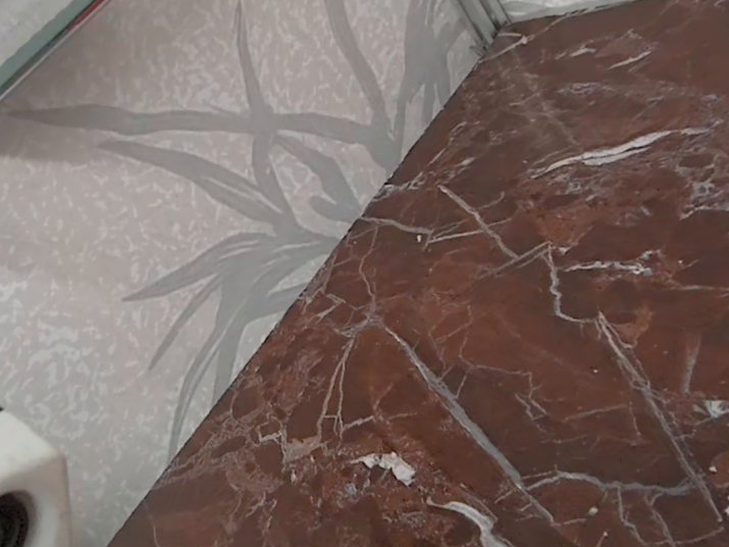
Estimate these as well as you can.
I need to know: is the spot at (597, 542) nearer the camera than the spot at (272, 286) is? Yes
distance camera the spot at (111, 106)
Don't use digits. Twenty-four inches
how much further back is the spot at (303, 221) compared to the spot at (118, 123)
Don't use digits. Six inches
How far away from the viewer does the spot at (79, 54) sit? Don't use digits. Twenty-three inches
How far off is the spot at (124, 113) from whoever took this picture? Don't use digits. Twenty-four inches
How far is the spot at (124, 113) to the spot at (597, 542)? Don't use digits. Nineteen inches
